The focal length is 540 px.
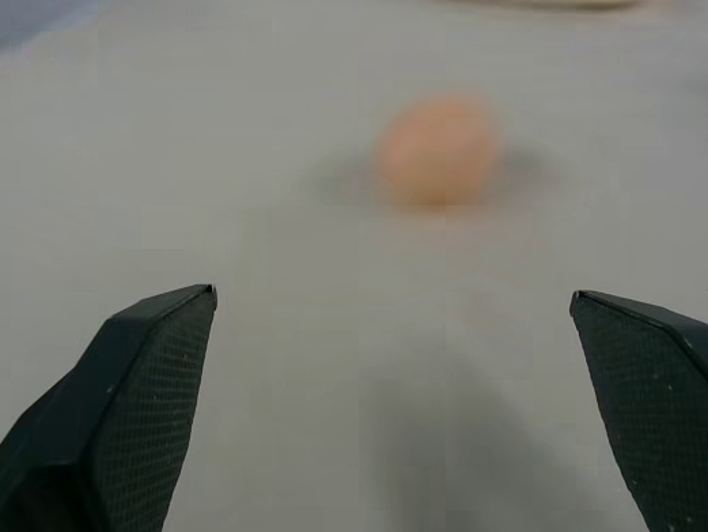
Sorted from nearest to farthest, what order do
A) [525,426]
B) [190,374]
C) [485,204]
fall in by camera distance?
[190,374]
[525,426]
[485,204]

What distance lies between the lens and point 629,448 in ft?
0.265

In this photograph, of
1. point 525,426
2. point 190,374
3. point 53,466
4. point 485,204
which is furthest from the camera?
point 485,204

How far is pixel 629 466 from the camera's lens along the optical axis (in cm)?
8.0

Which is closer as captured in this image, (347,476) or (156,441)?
(156,441)

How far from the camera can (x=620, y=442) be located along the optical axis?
0.083m

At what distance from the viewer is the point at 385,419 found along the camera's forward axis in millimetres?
130

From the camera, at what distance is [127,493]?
6.5 centimetres

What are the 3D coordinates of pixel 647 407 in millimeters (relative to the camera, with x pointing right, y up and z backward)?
(43, -21, -77)

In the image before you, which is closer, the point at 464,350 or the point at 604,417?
the point at 604,417

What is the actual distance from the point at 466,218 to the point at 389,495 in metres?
0.111

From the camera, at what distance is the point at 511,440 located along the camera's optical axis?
121mm

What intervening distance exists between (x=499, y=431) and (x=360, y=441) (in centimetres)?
3.2

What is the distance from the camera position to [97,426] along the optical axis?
6.0cm

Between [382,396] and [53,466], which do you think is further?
[382,396]

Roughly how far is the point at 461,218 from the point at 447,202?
0.010m

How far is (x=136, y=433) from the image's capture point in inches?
2.64

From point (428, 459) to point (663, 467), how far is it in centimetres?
5.8

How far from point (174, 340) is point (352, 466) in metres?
0.058

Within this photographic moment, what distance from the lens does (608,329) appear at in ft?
0.293

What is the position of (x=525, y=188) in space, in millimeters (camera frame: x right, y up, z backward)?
(67, 30, -210)

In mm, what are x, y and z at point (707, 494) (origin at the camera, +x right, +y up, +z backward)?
(44, -28, -64)

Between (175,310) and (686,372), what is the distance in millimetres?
73
